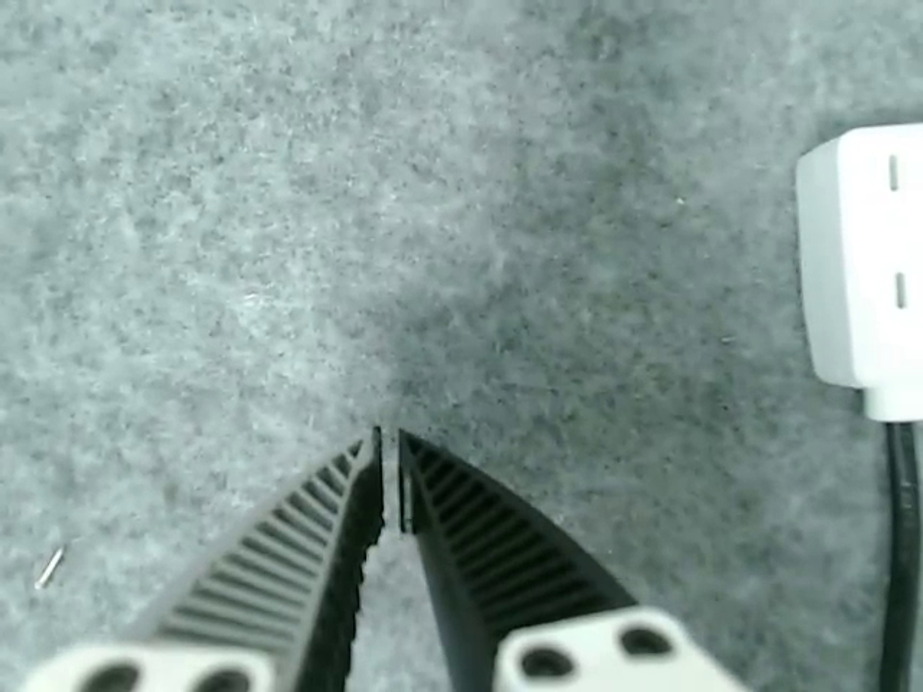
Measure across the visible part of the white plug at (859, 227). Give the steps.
Real size: about 4.9 cm
Edge pixels: (859, 129), (859, 388)
Size in pixels = 388 - 129 = 259 px
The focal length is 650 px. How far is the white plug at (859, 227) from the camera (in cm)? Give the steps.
Depth = focal length * real size / size in pixels = 650 * 4.9 / 259 = 12.3 cm
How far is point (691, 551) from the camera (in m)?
0.140
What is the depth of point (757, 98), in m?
0.141
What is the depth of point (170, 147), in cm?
14.6
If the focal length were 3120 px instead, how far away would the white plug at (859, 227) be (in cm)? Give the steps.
Depth = focal length * real size / size in pixels = 3120 * 4.9 / 259 = 59.0 cm
